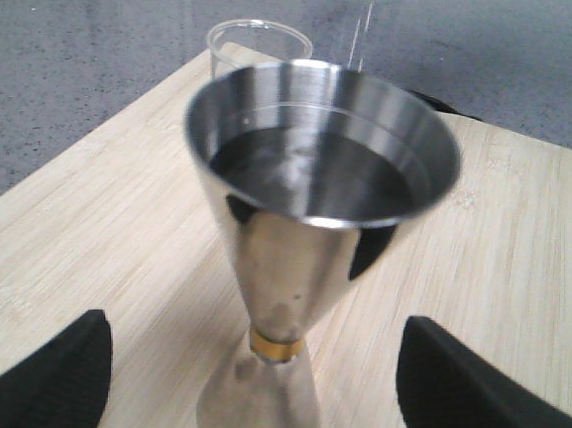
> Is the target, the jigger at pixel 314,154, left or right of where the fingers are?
right
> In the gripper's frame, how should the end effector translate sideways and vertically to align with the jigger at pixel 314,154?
right by 1.3 centimetres, then up by 4.4 centimetres
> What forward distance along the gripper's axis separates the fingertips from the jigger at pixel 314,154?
1.1 centimetres
